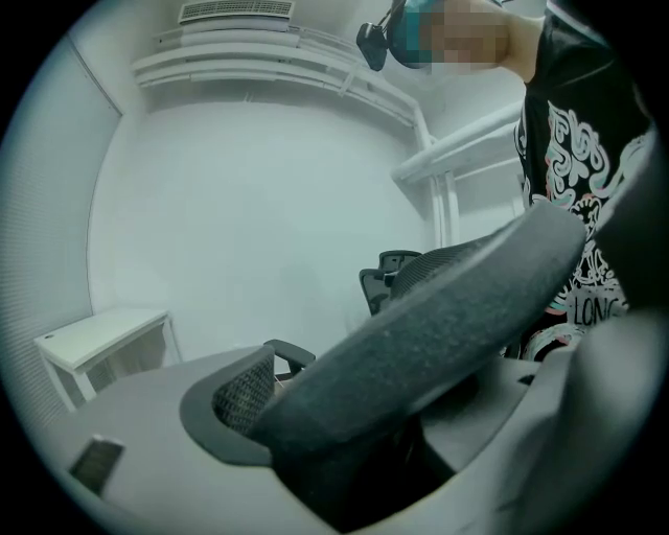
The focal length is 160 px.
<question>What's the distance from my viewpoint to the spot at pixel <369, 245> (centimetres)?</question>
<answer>It's 140.2 centimetres away.</answer>
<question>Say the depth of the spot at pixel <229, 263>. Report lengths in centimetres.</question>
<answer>Somewhere near 98.7 centimetres.</answer>
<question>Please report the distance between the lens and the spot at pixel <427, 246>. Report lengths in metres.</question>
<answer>The depth is 1.715 metres.</answer>
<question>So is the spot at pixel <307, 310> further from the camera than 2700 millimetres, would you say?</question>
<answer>No.</answer>
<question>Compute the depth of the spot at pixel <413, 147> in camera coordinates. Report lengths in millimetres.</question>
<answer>1521 millimetres, roughly.</answer>
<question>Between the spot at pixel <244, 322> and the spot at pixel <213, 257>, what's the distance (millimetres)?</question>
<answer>I get 515 millimetres.</answer>
